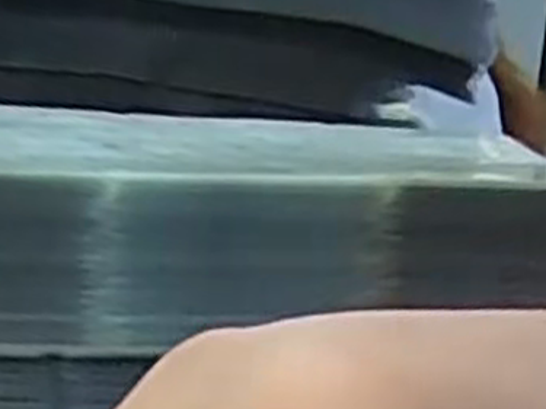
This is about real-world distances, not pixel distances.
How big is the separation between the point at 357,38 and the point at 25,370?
31.3 centimetres

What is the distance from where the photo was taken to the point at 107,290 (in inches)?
14.10

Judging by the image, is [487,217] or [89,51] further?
[89,51]

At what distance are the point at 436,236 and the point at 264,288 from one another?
56 millimetres

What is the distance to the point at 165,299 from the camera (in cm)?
36.1

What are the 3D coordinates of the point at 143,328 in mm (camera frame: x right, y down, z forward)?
(-41, 39, 361)

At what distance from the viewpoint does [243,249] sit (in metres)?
0.363

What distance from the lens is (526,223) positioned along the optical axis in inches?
14.48

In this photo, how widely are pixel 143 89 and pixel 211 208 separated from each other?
317mm

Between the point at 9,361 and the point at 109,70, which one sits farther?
the point at 109,70

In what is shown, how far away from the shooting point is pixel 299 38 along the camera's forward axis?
0.617m

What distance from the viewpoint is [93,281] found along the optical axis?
35.7 centimetres

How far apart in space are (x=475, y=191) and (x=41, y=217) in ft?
0.439

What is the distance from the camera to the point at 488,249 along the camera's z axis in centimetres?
36.8

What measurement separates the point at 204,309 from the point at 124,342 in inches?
1.10

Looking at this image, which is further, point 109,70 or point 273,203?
point 109,70

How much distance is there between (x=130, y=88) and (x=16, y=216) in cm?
31.9

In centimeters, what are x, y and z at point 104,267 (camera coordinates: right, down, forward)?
(-5.3, 2.0, 35.6)

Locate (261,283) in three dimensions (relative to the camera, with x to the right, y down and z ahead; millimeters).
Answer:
(-4, 25, 369)

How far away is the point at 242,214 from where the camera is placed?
358 millimetres

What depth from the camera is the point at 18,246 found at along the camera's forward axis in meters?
0.351
